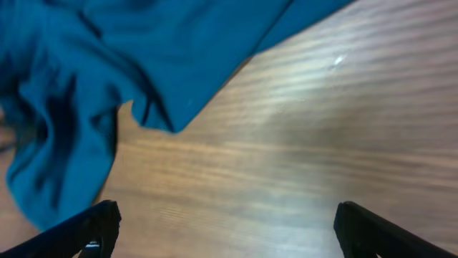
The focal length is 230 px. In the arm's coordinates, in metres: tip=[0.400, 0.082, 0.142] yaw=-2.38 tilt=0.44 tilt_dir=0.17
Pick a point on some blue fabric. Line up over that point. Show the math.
Blue fabric: at (96, 54)
Spot straight below the gripper: (283, 137)
Offset right in the image ≈ -0.240 m
Offset up in the image ≈ 0.090 m
Image right, in the arm's axes = (cos(yaw), sin(yaw)) = (cos(-2.38), sin(-2.38)) = (-0.724, -0.690)
Image up, in the arm's axes = (-sin(yaw), cos(yaw)) = (0.690, -0.724)
Move = offset right * image right + offset up * image up = -0.240 * (-0.724, -0.690) + 0.090 * (0.690, -0.724) = (0.236, 0.100) m
New position = tip + move = (0.400, 0.082) + (0.236, 0.100) = (0.636, 0.182) m
Length of the move = sqrt(0.236^2 + 0.100^2) = 0.256 m
Lined up before moving (within 0.02 m)? 0.256 >= 0.02, so no
